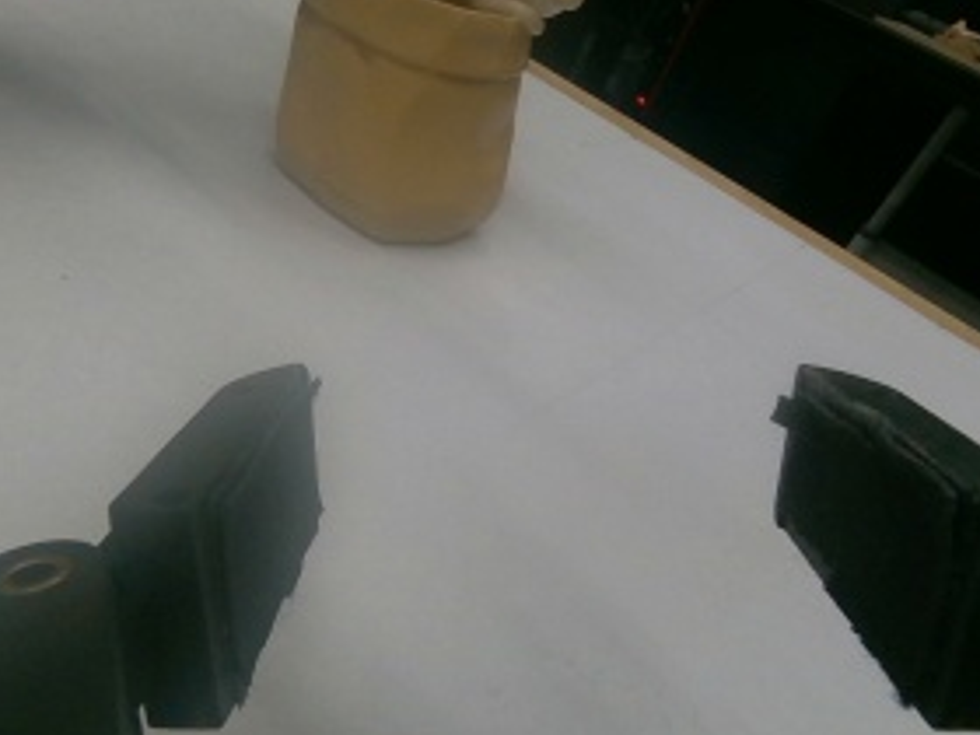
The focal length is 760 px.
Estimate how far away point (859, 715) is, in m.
0.173
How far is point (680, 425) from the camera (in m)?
0.237
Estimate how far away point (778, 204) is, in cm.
163.4
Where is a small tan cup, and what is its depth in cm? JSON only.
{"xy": [404, 61], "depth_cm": 22.4}
